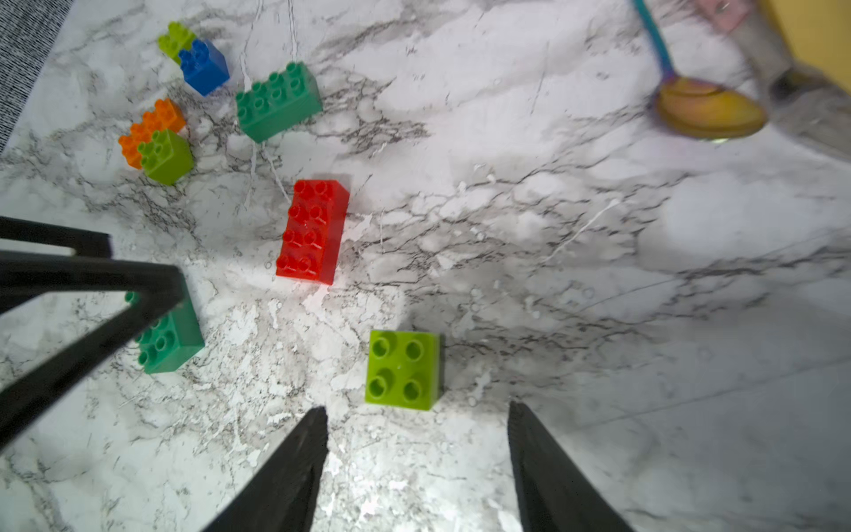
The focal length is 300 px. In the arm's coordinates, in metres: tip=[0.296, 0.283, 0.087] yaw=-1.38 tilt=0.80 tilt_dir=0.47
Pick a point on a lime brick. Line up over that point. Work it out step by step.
Lime brick: at (402, 368)
Spot straight below the gripper: (454, 396)
Gap right in the image ~ -0.017 m
Gap up in the image ~ 0.016 m
Image right, in the arm's axes = (cos(yaw), sin(yaw)) = (cos(-1.38), sin(-1.38)) = (0.190, -0.982)
Image up, in the arm's axes = (-sin(yaw), cos(yaw)) = (0.982, 0.190)
Move = gap right * image right + gap up * image up = -0.017 * (0.190, -0.982) + 0.016 * (0.982, 0.190) = (0.012, 0.020) m
Goal = tip + move = (0.296, 0.283) + (0.012, 0.020) = (0.308, 0.303) m
Length of the move = sqrt(0.012**2 + 0.020**2) = 0.023 m
Lined up before the move (within 0.02 m)? 0.023 >= 0.02, so no
